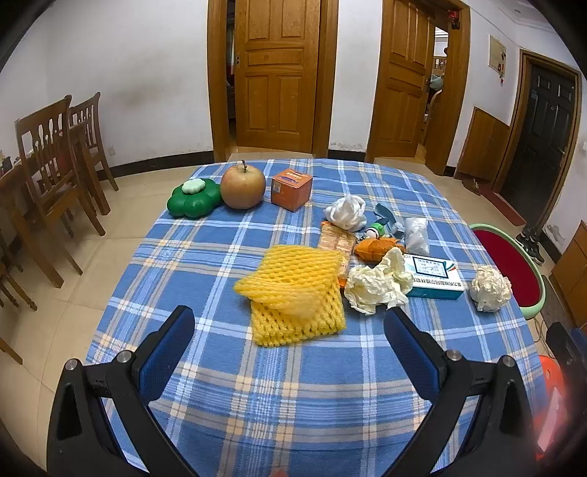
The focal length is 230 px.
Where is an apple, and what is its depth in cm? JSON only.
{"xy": [243, 182], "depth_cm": 29.7}
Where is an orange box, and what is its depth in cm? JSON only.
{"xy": [290, 186], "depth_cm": 30.7}
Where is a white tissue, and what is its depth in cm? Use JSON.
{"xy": [388, 282], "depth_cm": 18.8}
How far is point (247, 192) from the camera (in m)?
0.303
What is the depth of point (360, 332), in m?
0.192
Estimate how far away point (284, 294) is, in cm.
17.3
